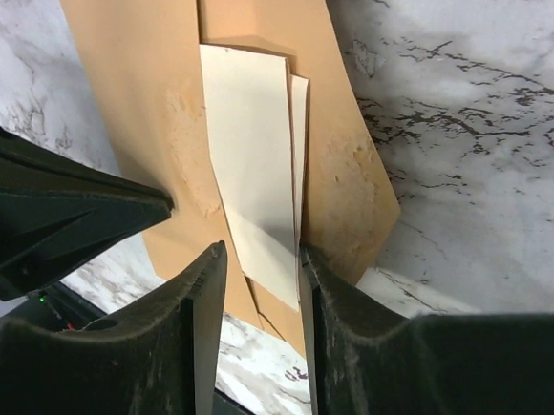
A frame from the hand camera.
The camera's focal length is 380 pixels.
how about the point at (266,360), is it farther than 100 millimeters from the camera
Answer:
Yes.
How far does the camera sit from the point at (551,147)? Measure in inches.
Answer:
About 3.7 inches.
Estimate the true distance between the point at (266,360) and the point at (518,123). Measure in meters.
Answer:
About 0.200 meters.
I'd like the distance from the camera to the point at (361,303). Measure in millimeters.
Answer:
About 86 millimeters.
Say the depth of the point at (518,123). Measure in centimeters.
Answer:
About 9.6 centimeters.
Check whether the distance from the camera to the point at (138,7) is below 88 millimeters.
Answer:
No.
